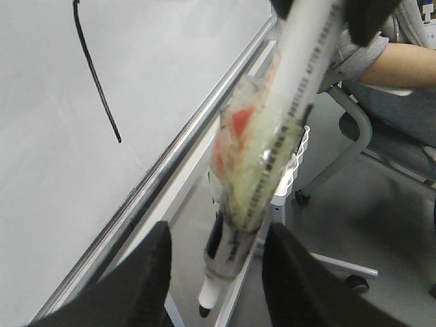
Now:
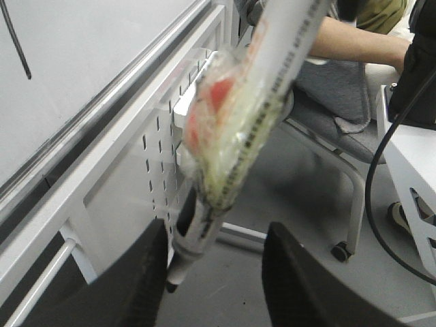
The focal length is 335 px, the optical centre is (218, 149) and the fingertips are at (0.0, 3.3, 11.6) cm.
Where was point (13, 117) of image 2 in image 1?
[109, 174]
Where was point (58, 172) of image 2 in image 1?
[142, 213]
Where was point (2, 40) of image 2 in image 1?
[98, 114]
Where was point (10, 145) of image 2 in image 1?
[107, 197]
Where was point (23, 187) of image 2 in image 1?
[117, 230]
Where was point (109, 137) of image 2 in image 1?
[179, 178]
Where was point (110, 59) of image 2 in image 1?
[179, 112]
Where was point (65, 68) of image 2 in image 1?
[145, 128]
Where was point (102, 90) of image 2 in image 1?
[173, 140]
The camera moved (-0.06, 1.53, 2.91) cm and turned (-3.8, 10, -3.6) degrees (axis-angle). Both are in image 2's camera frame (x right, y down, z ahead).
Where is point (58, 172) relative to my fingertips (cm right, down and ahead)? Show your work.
Same point in image 1: (142, 213)
Lens distortion: small, but the point shifts too little to triangulate reliably
Depth ~ 26.7 cm
Right of the camera ~ -12.6 cm
Down from the camera ~ 1.7 cm
Offset = (right, down, depth) - fingertips = (-12.6, 1.7, 26.7) - (0.0, 3.3, 11.6) = (-12.6, -1.6, 15.1) cm
Between the fingers? no
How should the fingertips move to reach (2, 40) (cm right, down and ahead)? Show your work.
Same point in image 1: (98, 114)
Lens distortion: small
Without the rotation = (98, 114) rotated by (3.8, -10, 3.6) degrees = (29, 77)
Parallax in y = 77 - 40 = 37 px
Pixels from centre = 77 - 149 = -72 px
Depth = (focal length * move down - pixels from centre * move ahead) / parallax = (335 * 1.53 - (-72) * 2.91) / 37 = (512.55 - (-209.52)) / 37 = 722.07 / 37 = 19.5 cm
Right of the camera ~ -12.4 cm
Down from the camera ~ -6.3 cm
Offset = (right, down, depth) - fingertips = (-12.4, -6.3, 19.5) - (0.0, 3.3, 11.6) = (-12.4, -9.6, 7.9) cm
Between the fingers? no
